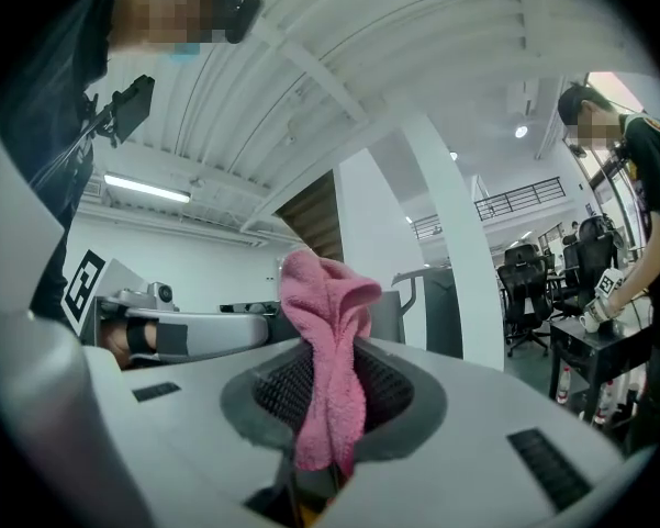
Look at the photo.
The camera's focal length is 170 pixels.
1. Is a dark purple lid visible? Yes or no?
no
2. Camera-to-cloth range? No need to be exact. Don't use digits.
nine centimetres
